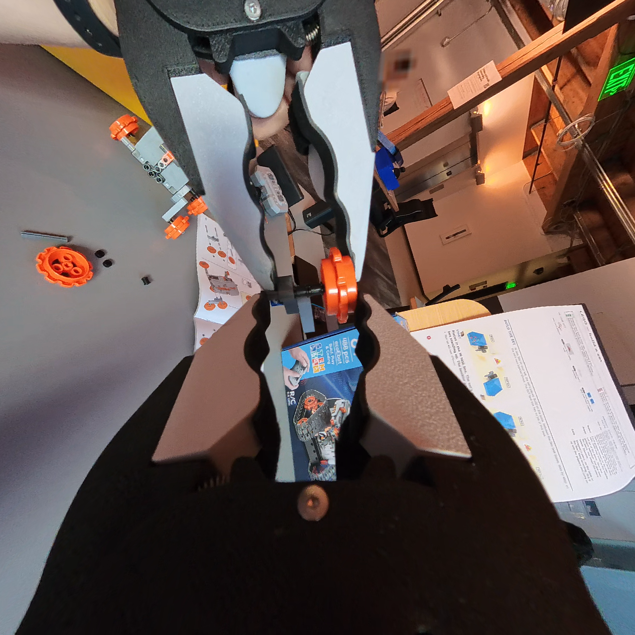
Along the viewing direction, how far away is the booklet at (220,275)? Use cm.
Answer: 41.8 centimetres
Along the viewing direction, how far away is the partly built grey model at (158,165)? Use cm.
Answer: 30.1 centimetres
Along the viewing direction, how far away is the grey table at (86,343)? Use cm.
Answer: 25.6 centimetres
